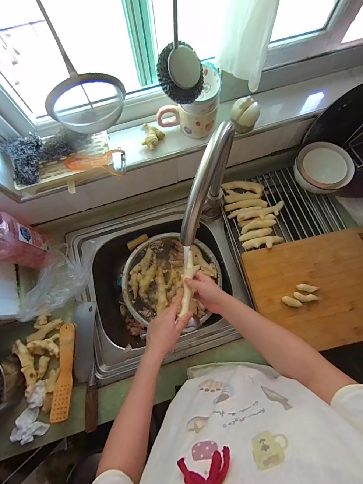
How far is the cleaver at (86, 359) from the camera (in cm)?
53.7
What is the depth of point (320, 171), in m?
0.567
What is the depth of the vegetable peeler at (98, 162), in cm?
48.0
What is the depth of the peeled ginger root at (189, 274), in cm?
53.7
